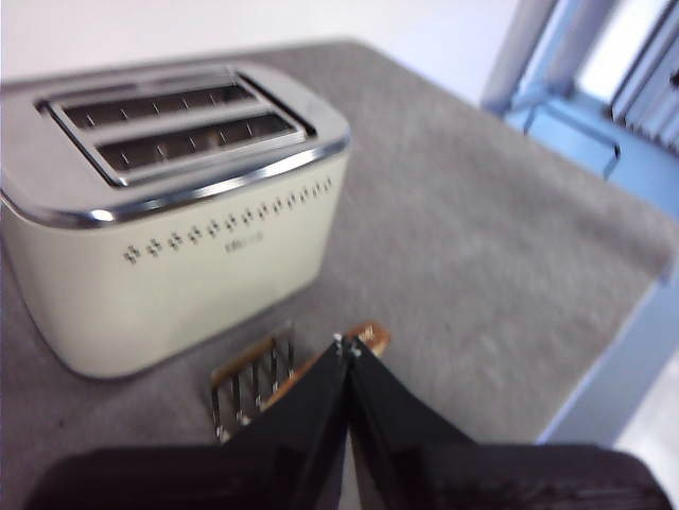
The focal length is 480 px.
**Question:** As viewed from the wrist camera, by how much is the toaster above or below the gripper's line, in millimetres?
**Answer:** up: 8 mm

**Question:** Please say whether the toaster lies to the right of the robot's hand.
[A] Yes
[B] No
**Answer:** B

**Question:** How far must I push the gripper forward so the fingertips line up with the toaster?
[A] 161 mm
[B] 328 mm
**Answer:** A

